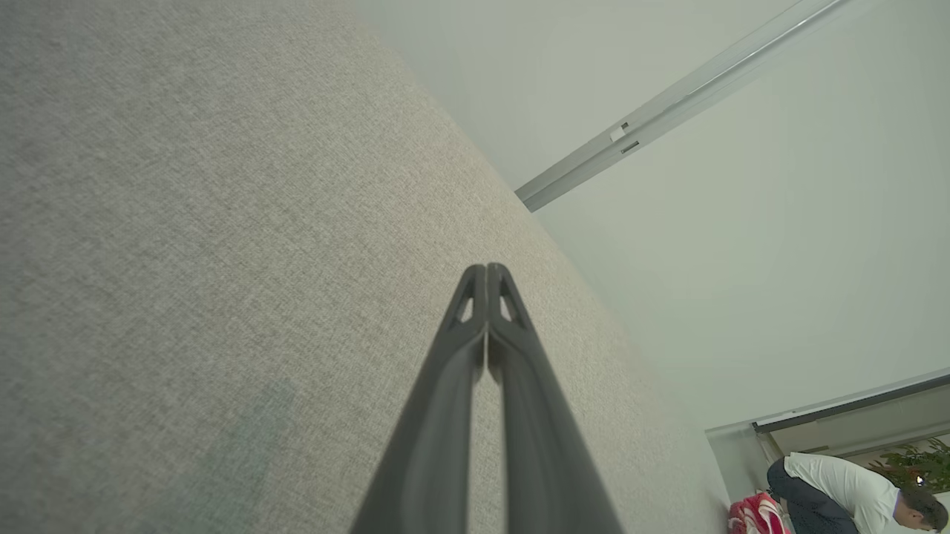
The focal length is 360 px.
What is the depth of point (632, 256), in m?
0.828
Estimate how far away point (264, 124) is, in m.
0.191
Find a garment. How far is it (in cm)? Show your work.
Location: (754, 515)
Edges: (729, 512), (781, 512)
Size in the image = 781 − 729 = 52 px
Physical size ≈ 6.7 cm
Distance = focal length × physical size / size in the image = 360 × 6.7 / 52 = 46.4 cm
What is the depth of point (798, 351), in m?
0.874
